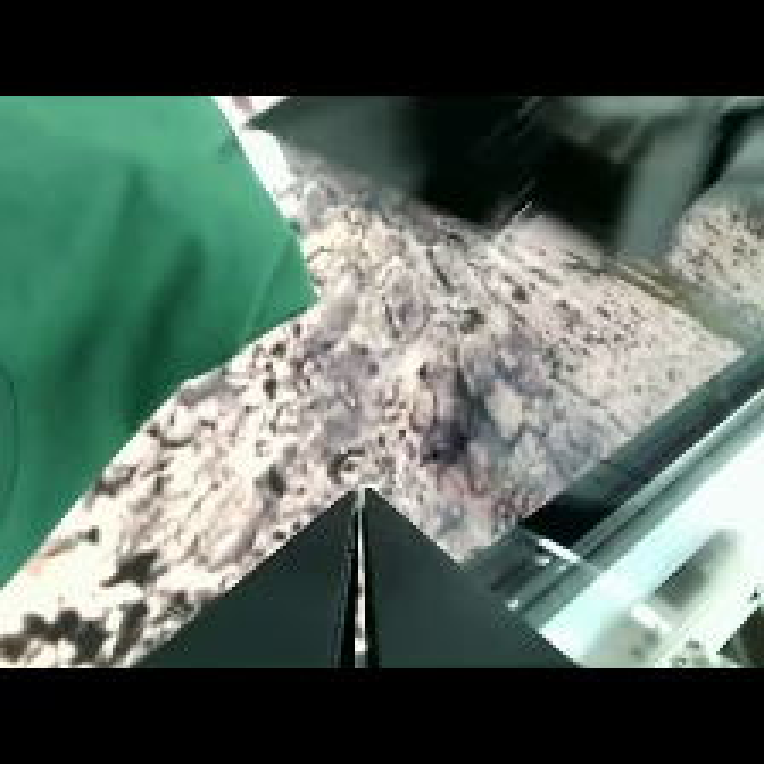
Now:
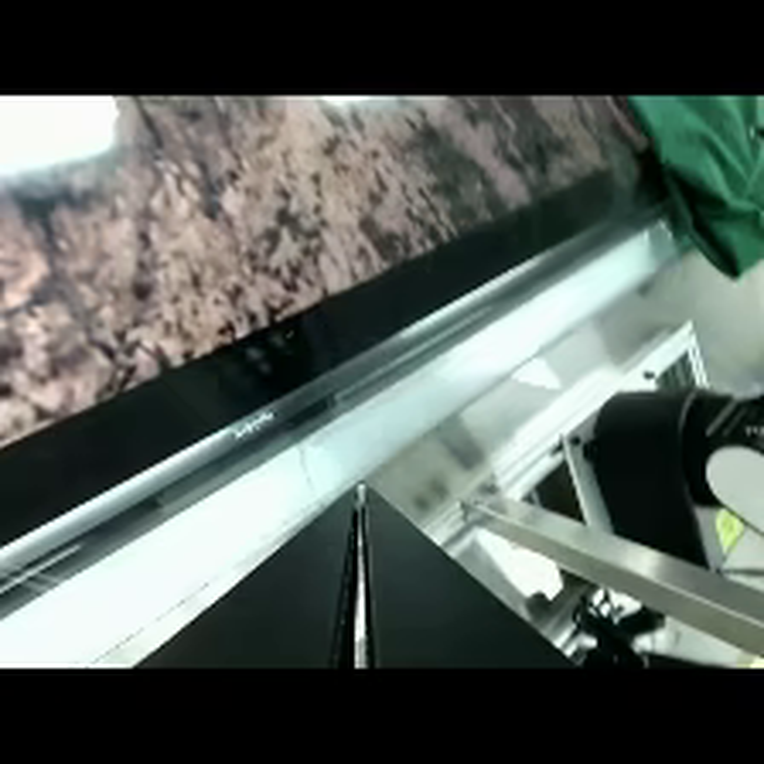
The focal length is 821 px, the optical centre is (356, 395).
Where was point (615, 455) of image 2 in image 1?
out of view
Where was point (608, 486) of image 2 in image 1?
out of view
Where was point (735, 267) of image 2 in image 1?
out of view
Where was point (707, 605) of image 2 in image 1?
out of view
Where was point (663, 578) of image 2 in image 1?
out of view
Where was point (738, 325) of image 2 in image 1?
out of view
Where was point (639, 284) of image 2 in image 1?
out of view
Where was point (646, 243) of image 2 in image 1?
out of view
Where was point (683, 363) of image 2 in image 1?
out of view
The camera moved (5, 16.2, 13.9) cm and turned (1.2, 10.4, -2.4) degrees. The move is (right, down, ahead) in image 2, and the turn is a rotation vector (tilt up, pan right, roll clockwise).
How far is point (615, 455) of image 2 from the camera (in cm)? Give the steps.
Same point in image 1: out of view, so can't triangulate
Estimated depth ≈ 62.4 cm
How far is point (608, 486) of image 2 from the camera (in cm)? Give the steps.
Same point in image 1: out of view, so can't triangulate
Estimated depth ≈ 63.7 cm
